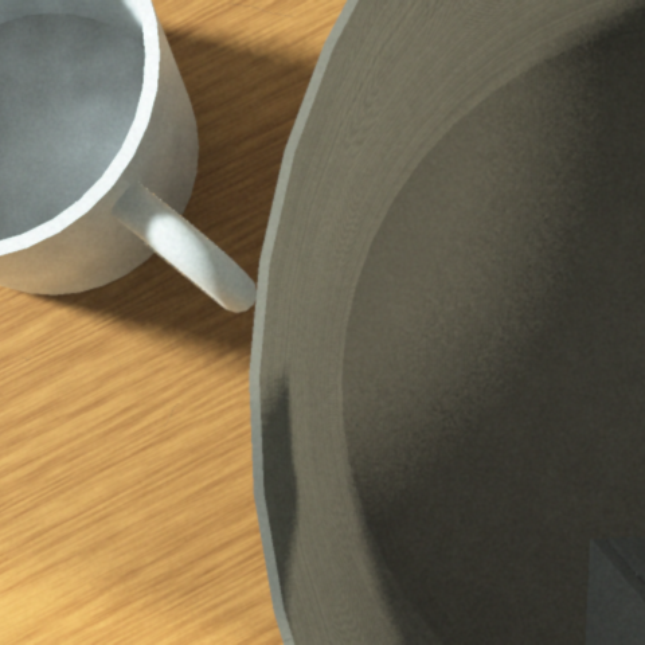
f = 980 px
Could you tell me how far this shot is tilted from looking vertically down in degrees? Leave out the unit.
4
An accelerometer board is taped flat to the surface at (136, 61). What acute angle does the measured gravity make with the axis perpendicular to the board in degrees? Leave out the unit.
0
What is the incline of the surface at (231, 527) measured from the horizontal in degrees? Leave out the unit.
0
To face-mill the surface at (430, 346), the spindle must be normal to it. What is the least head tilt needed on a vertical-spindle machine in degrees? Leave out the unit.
0
